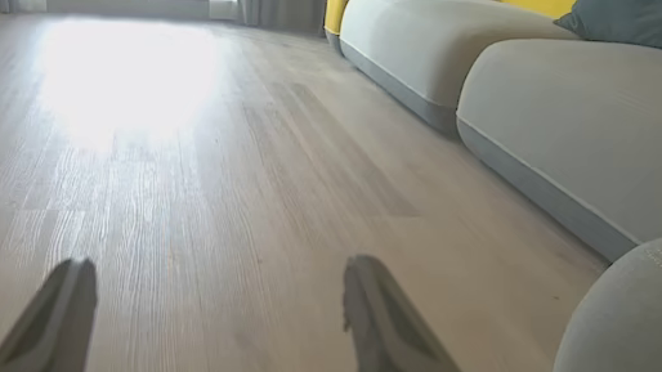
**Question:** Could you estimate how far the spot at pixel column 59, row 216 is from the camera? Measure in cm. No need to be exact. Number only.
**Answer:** 122

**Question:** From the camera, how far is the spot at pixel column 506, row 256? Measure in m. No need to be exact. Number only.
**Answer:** 1.35

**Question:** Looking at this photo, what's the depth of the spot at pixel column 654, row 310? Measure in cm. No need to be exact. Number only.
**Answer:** 63

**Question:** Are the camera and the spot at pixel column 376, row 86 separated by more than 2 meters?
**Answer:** Yes

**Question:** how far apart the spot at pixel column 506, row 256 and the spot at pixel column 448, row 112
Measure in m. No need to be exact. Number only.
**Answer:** 0.71

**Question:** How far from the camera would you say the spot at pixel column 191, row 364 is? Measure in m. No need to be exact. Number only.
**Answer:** 0.88

